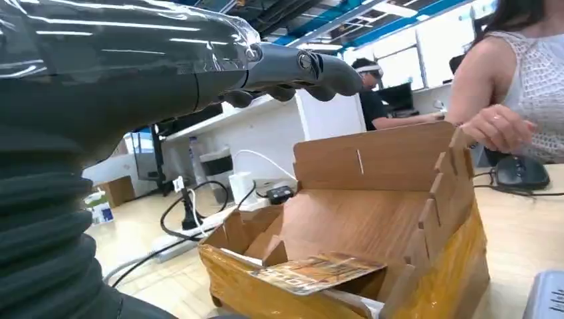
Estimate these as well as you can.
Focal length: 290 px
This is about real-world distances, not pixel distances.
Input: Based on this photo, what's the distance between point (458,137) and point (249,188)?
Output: 42.9 centimetres.
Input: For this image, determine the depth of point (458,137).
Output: 20.7 centimetres.
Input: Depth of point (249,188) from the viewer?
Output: 58.4 centimetres.
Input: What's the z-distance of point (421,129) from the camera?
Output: 23.5 centimetres.
